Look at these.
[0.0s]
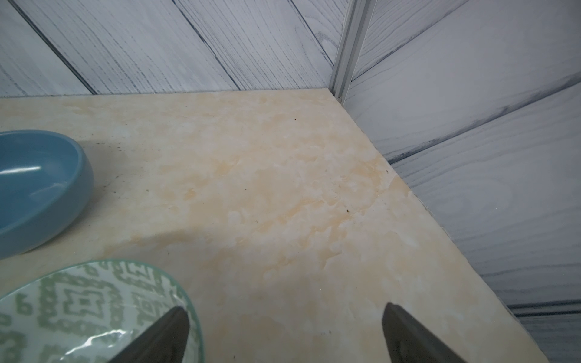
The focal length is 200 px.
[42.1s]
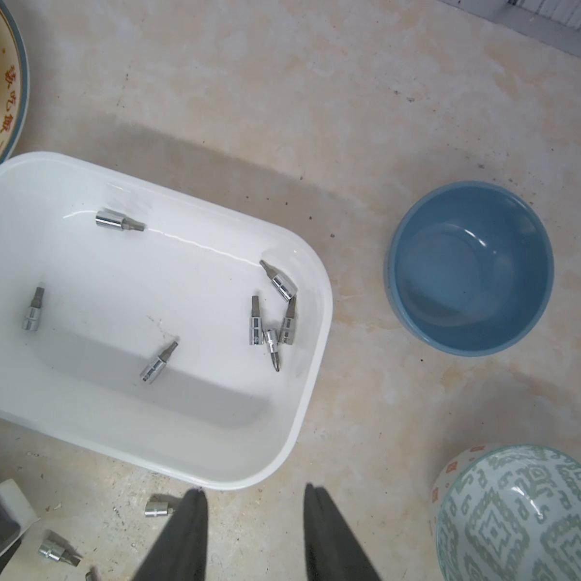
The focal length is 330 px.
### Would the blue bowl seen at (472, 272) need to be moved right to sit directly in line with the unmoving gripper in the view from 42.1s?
no

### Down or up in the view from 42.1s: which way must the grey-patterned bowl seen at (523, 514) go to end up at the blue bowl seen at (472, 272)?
up

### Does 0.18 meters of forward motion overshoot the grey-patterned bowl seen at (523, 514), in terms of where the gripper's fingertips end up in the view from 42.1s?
yes

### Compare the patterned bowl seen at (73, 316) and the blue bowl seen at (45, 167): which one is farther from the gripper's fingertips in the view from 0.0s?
the blue bowl

